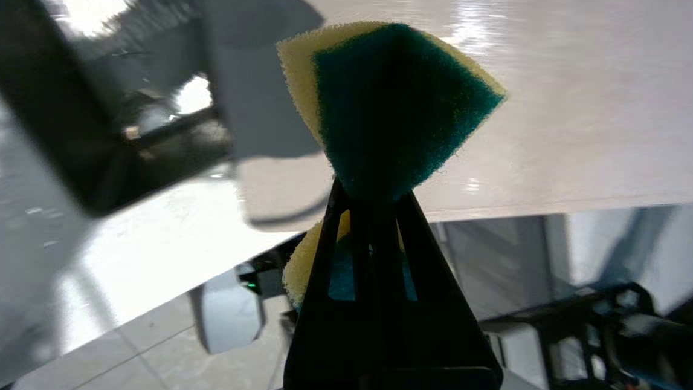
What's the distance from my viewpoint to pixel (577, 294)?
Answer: I'd say 60.5 centimeters.
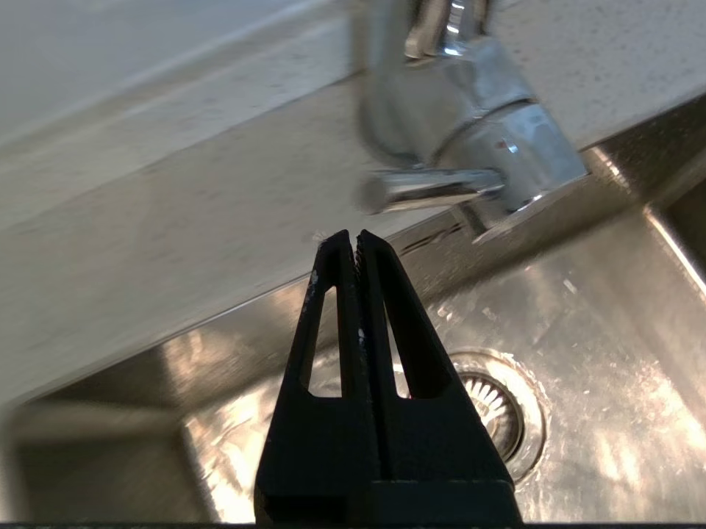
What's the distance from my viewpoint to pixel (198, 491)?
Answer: I'd say 41.8 centimeters.
